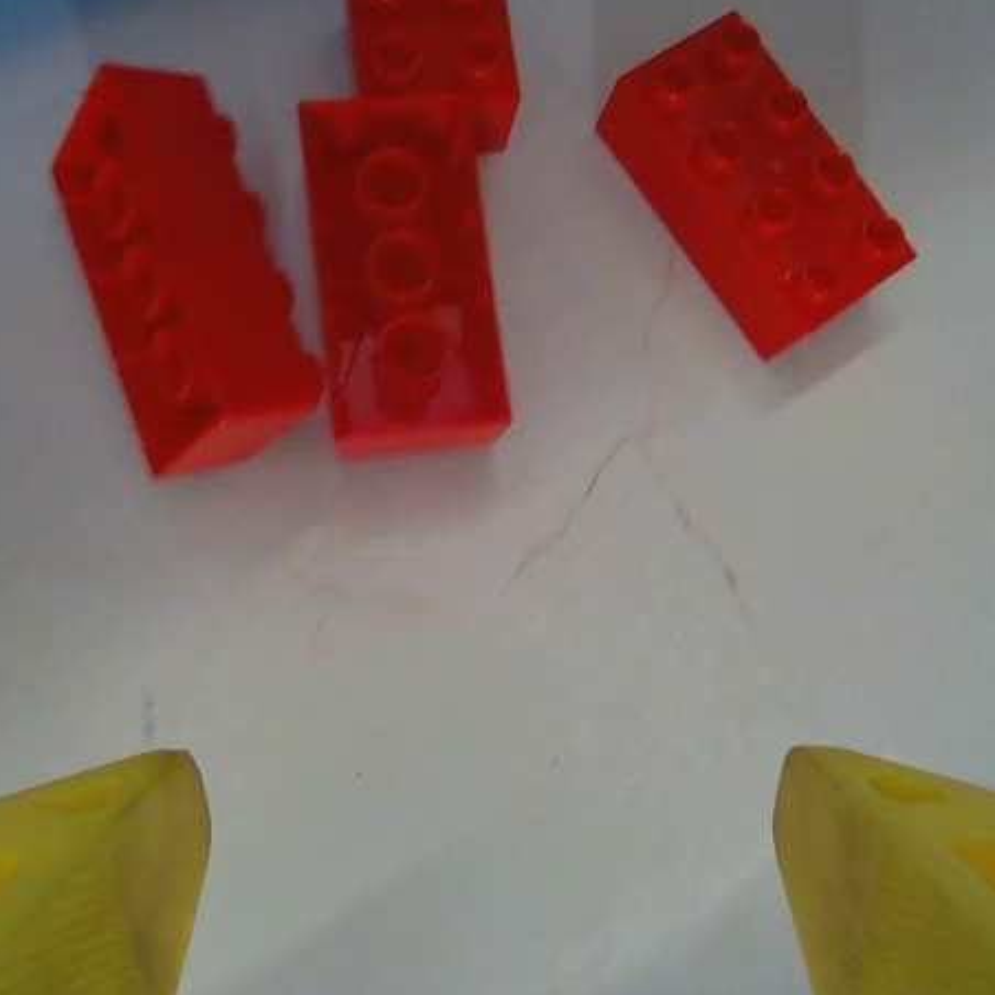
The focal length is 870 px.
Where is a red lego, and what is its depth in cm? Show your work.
Pixel: (771, 210)
Edge pixels: (658, 56), (844, 310)
Size in pixels = sqrt((844 - 658)**2 + (310 - 56)**2) = 315 px
Real size ~ 6.2 cm
Distance from the camera = focal length * real size / size in pixels = 870 * 6.2 / 315 = 17.1 cm
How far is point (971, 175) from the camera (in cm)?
20.0
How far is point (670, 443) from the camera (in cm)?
18.0
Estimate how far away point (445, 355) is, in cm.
15.4
